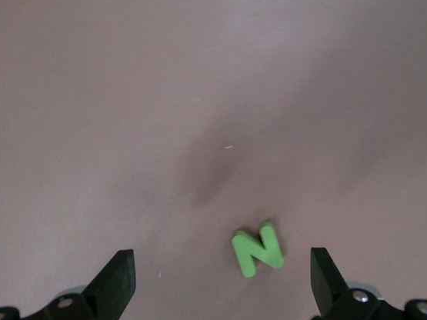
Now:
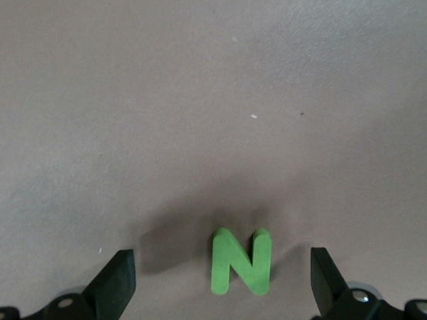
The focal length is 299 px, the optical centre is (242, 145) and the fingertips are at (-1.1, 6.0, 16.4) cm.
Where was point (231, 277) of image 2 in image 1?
[255, 263]
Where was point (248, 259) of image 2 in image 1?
[261, 246]
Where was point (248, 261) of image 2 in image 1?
[262, 247]
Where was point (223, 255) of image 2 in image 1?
[243, 249]
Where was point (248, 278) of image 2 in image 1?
[265, 259]
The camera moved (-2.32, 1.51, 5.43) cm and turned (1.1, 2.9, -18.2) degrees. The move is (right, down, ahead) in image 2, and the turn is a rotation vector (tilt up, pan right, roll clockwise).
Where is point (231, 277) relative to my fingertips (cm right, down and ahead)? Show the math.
In image 1: (255, 263)
Lens distortion: small
Corrected for the turn = (255, 263) rotated by (-1.1, -2.9, 18.2) degrees = (201, 266)
Shift in x = 201 - 231 = -30 px
Pixels from centre = 201 - 242 = -41 px
Depth = (focal length * move right - pixels from centre * move ahead) / shift = (299 * (-2.32) - (-41) * 5.43) / (-30) = (-693.68 - (-222.63)) / (-30) = -471.05 / (-30) = 15.7 cm
Right of the camera = (x - centre x) * depth / focal length = (231 - 242) * 15.7 / 299 = -0.6 cm
Down from the camera = (y - centre y) * depth / focal length = (277 - 145) * 15.7 / 299 = 6.9 cm
From the fingertips = (right, down, depth) - fingertips = (-0.6, 6.9, 15.7) - (-1.1, 6.0, 16.4) = (0.5, 0.9, -0.7) cm
Between the fingers? yes
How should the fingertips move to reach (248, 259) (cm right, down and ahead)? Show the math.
In image 1: (261, 246)
Lens distortion: small
Corrected for the turn = (261, 246) rotated by (-1.1, -2.9, 18.2) degrees = (213, 251)
Shift in x = 213 - 248 = -35 px
Pixels from centre = 213 - 242 = -29 px
Depth = (focal length * move right - pixels from centre * move ahead) / shift = (299 * (-2.32) - (-29) * 5.43) / (-35) = (-693.68 - (-157.47)) / (-35) = -536.21 / (-35) = 15.3 cm
Right of the camera = (x - centre x) * depth / focal length = (248 - 242) * 15.3 / 299 = 0.3 cm
Down from the camera = (y - centre y) * depth / focal length = (259 - 145) * 15.3 / 299 = 5.8 cm
From the fingertips = (right, down, depth) - fingertips = (0.3, 5.8, 15.3) - (-1.1, 6.0, 16.4) = (1.4, -0.2, -1.1) cm
Between the fingers? yes
